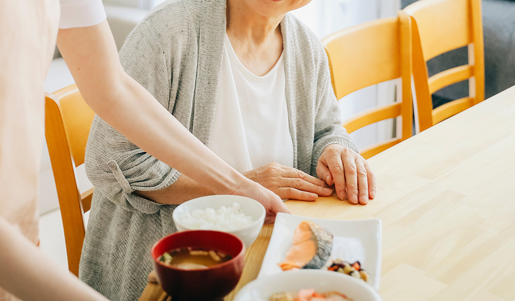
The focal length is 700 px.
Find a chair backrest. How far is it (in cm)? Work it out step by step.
Location: (66, 160)
Edge pixels: (64, 87), (75, 274)
Size in the image = sqrt((75 - 64)^2 + (274 - 87)^2) = 187 px
True size ≈ 33.5 cm
Depth = focal length * true size / size in the image = 700 * 33.5 / 187 = 125.4 cm
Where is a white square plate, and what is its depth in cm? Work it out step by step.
Location: (343, 243)
Edge pixels: (270, 242), (380, 245)
Size in the image = sqrt((380 - 270)^2 + (245 - 242)^2) = 110 px
True size ≈ 15.4 cm
Depth = focal length * true size / size in the image = 700 * 15.4 / 110 = 98.0 cm
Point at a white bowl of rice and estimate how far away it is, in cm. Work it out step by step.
Location: (222, 216)
Edge pixels: (174, 212), (264, 219)
Size in the image = sqrt((264 - 174)^2 + (219 - 212)^2) = 90 px
True size ≈ 12.5 cm
Depth = focal length * true size / size in the image = 700 * 12.5 / 90 = 97.2 cm
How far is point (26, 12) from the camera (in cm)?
80.6
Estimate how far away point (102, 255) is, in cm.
133.8
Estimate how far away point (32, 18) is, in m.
0.82
